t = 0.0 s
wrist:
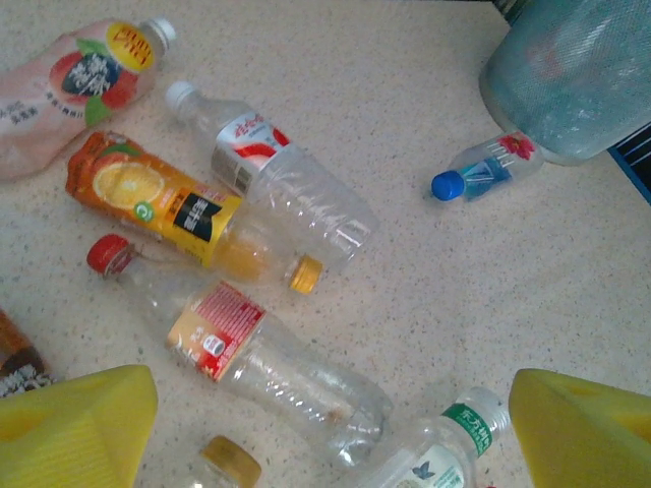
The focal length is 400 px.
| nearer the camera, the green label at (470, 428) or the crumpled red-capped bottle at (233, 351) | The crumpled red-capped bottle. |
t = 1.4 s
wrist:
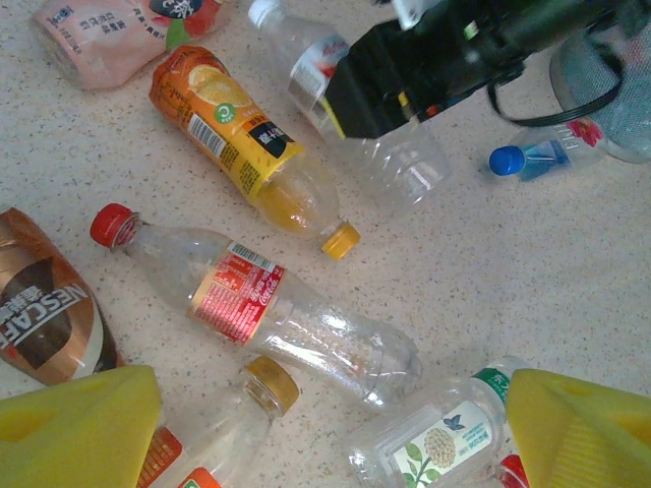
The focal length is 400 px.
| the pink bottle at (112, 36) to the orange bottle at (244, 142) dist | 5in. |
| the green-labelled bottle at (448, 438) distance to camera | 10in. |
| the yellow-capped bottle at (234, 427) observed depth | 11in. |
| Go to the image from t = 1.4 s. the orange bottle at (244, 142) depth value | 12in. |
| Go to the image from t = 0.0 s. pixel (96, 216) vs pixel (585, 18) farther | Pixel (585, 18). |
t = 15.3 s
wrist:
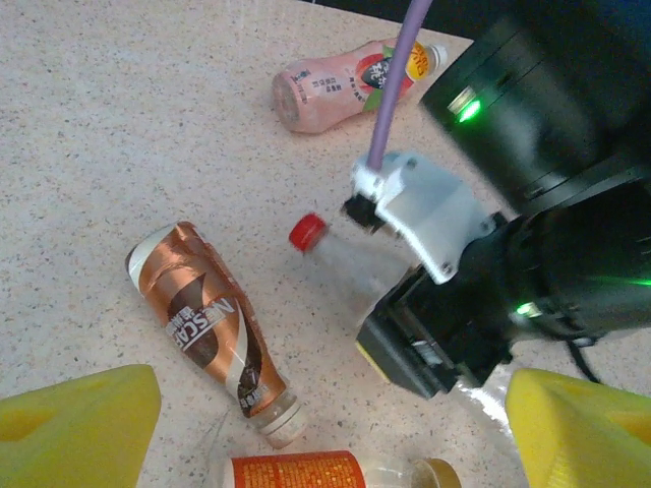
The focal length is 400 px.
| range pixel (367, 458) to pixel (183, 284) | 7in. |
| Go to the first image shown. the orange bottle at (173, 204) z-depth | 12in. |
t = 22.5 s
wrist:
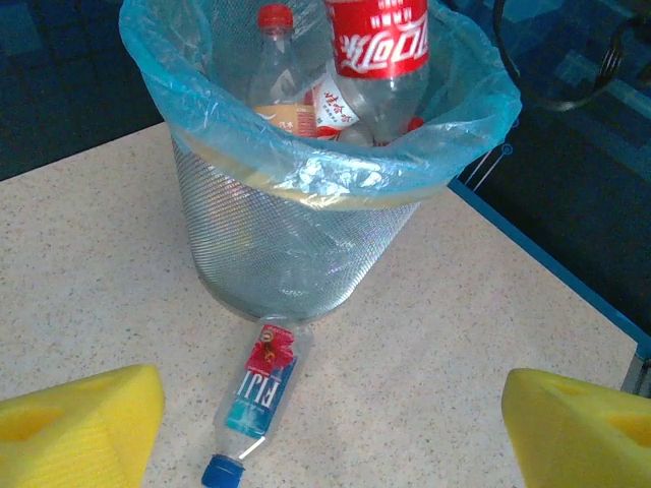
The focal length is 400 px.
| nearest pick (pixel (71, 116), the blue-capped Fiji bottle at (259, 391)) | The blue-capped Fiji bottle at (259, 391). |
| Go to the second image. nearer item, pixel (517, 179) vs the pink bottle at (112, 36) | The pink bottle at (112, 36). |
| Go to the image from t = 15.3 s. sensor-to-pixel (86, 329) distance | 11in. |
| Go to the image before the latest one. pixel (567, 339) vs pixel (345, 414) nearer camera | Pixel (567, 339). |
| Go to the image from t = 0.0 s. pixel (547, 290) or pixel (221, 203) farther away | Pixel (547, 290). |
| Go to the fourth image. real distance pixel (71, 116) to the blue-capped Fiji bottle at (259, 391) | 16in. |
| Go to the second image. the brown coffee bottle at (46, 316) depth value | 9in. |
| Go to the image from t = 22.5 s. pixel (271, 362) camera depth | 15in. |
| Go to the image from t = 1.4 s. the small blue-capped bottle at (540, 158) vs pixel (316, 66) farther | The small blue-capped bottle at (540, 158). |
